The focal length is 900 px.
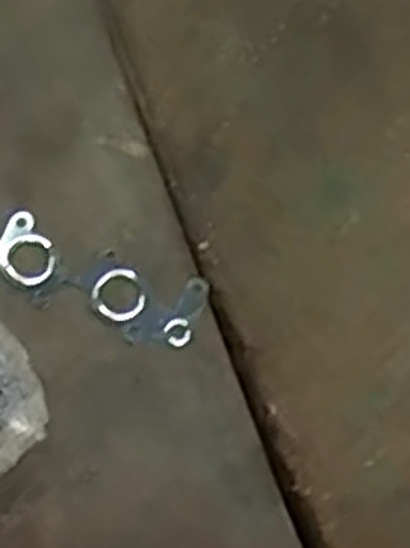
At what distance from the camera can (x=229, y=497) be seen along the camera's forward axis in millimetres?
653

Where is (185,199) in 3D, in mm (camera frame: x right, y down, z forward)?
(-17, -61, 749)

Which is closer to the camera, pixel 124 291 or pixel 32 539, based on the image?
pixel 32 539

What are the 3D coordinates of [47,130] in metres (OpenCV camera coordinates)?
(-0.125, -0.114, 0.712)

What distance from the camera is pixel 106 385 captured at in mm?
672

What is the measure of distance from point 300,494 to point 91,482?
6.36 inches

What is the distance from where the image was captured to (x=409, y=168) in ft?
2.542

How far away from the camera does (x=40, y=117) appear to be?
0.708m

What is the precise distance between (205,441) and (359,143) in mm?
289

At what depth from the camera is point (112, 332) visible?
2.257 ft

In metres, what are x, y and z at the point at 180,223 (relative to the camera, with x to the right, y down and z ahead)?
(-0.021, -0.041, 0.741)

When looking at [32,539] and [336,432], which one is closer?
[32,539]

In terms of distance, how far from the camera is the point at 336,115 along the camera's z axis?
0.784m

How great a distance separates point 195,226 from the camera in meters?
0.744

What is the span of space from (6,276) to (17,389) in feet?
0.385

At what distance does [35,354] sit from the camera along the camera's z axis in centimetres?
67.3

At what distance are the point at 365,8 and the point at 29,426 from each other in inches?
18.94

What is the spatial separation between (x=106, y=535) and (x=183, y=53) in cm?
41.4

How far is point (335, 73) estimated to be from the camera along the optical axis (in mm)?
800

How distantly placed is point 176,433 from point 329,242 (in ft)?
0.681
